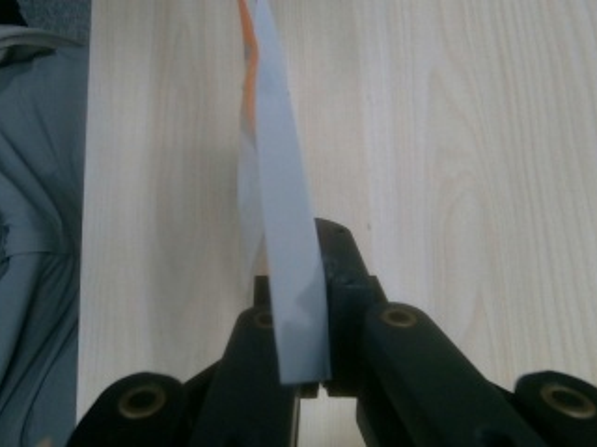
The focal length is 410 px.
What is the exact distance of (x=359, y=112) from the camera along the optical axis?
28.5cm

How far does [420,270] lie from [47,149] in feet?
0.994

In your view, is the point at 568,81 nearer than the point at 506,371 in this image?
No

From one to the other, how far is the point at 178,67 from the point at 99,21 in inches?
2.64

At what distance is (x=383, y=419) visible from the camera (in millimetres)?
67

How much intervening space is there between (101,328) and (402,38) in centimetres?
28.7

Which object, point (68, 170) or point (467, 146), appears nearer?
point (467, 146)

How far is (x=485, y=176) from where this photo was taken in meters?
0.286

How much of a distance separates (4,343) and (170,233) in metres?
0.154

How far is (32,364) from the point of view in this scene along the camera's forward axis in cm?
30.5

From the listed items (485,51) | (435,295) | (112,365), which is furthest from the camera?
(485,51)

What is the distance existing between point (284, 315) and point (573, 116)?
0.311 meters

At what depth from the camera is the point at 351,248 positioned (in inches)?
3.80

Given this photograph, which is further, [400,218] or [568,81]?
[568,81]

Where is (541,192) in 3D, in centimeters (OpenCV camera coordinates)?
(16.7, -2.1, 28.8)

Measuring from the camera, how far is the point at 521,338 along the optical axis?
0.272m

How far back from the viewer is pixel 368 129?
0.932 feet

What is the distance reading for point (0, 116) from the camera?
312 mm

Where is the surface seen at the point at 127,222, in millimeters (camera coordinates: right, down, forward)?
(-113, -1, 261)

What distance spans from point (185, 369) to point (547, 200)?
0.267 metres

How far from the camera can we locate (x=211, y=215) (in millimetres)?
267

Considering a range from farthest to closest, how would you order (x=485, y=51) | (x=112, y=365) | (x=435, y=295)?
(x=485, y=51), (x=435, y=295), (x=112, y=365)

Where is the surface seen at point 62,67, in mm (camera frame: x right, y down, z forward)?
(-202, -133, 333)
